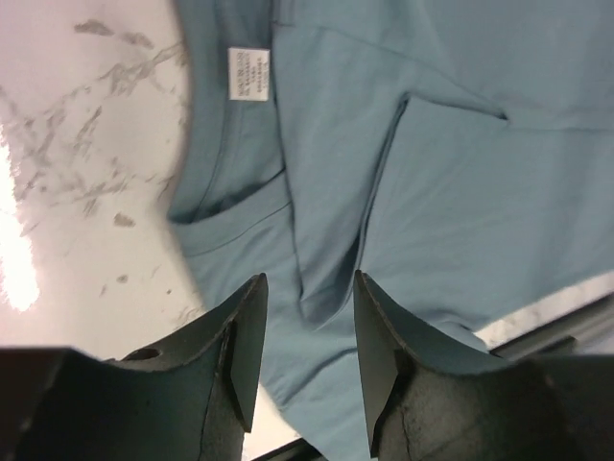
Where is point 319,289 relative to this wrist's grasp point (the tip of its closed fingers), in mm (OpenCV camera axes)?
(7, 24, 133)

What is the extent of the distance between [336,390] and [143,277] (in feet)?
0.67

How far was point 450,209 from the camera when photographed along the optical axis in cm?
33.5

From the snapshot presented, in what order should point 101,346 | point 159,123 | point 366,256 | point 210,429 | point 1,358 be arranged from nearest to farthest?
point 1,358
point 210,429
point 159,123
point 101,346
point 366,256

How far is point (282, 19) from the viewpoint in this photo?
191 mm

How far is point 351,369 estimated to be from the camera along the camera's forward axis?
0.33 m

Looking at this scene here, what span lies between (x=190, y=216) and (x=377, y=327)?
153 mm

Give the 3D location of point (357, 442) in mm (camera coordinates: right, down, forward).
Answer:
(45, 210, 373)

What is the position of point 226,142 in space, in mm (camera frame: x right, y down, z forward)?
(-48, -50, 211)

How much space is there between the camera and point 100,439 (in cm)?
4.0

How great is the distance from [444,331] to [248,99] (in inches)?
12.10

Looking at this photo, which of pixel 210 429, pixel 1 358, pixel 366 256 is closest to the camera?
pixel 1 358

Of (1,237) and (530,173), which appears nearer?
(1,237)

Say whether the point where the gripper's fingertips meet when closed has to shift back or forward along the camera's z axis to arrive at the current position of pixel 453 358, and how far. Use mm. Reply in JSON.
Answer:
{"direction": "back", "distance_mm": 81}

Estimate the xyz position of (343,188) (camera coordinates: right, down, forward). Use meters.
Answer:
(0.022, -0.030, 0.265)

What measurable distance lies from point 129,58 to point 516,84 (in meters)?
0.31

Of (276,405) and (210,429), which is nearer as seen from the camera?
(210,429)

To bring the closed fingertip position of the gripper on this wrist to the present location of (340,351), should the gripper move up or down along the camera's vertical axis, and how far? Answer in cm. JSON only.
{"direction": "down", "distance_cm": 8.3}

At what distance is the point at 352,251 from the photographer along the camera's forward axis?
11.31 inches

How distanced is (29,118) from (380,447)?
191 mm

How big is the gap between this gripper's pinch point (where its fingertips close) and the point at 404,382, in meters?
0.09

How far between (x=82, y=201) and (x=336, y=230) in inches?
6.29

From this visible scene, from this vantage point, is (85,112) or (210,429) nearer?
(210,429)

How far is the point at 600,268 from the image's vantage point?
0.57 m

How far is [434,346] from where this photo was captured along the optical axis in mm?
77

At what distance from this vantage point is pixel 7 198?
17.1cm

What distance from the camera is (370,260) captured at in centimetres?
30.3
